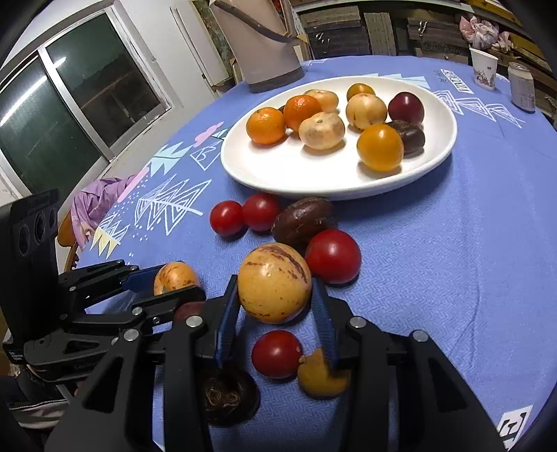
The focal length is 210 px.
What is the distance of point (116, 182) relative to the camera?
2.405 ft

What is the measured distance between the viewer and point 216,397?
0.275ft

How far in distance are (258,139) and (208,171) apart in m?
0.091

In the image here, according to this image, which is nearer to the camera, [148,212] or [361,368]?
[361,368]

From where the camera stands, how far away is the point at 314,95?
221mm

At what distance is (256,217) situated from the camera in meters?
0.158

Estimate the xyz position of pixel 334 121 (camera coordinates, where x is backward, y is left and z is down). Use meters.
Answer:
(-0.176, -0.055, -0.100)

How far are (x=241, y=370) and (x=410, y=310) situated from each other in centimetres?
10.0

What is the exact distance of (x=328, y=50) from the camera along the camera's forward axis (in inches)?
39.58

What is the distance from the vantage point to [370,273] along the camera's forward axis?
0.122 meters

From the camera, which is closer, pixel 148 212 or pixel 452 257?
pixel 452 257

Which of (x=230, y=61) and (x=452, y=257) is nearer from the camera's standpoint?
(x=452, y=257)

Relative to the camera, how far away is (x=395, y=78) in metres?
0.295

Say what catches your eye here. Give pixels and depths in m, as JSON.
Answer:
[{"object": "small red tomato", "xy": [276, 354], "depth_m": 0.091}, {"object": "big yellow streaked fruit", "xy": [274, 282], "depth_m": 0.099}, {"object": "large red tomato", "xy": [333, 255], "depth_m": 0.110}]

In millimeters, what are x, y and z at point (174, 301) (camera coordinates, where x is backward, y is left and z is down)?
(-123, 65, 48)

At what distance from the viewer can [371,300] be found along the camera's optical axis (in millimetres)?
112

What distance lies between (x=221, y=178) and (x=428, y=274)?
23.4 centimetres

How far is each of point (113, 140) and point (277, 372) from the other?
148.9 centimetres
